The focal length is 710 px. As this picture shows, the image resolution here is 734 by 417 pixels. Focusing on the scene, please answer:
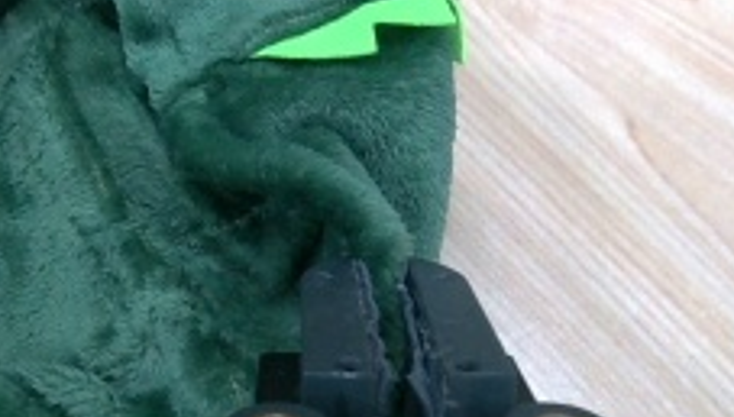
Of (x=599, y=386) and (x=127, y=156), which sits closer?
(x=127, y=156)

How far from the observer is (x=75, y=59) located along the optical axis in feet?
0.500

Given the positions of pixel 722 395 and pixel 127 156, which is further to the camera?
pixel 722 395

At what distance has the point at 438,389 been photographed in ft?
0.253

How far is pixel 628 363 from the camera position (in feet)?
0.552

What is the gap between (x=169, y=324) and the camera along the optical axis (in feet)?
0.361

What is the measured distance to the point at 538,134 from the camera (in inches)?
7.81

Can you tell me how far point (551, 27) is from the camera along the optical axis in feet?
0.708

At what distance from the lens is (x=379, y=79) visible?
0.126 metres

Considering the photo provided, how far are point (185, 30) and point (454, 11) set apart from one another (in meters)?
0.057

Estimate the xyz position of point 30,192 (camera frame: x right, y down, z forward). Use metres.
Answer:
(-0.066, -0.003, 0.134)

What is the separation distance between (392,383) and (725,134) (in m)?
0.151

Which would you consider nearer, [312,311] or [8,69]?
[312,311]

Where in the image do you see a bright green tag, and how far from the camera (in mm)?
(363, 27), 127 mm

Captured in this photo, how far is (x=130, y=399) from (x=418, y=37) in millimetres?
82

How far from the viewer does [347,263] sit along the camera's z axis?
0.352 ft

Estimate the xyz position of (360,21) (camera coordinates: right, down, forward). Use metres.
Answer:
(-0.001, -0.033, 0.127)

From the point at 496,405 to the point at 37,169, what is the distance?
10.4 cm
